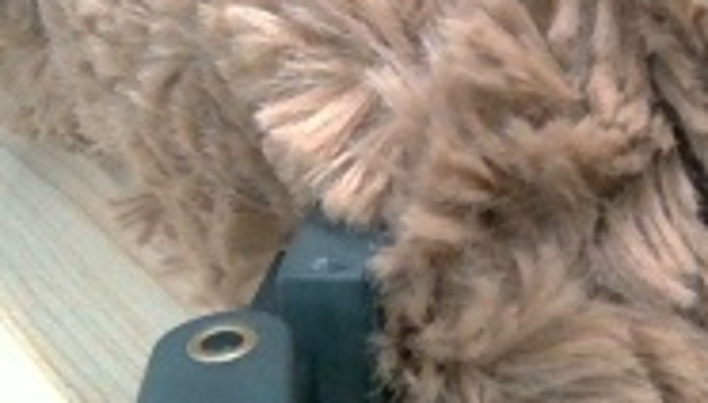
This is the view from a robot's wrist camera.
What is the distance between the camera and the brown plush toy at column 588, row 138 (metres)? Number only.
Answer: 0.075
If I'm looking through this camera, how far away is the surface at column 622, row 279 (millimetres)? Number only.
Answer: 76
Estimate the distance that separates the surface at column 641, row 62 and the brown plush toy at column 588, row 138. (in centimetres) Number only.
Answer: 0.9
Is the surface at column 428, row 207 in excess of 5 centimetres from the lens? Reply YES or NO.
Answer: YES
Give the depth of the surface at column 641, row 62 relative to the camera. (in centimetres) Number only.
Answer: 7.6
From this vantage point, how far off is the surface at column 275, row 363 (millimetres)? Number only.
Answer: 72
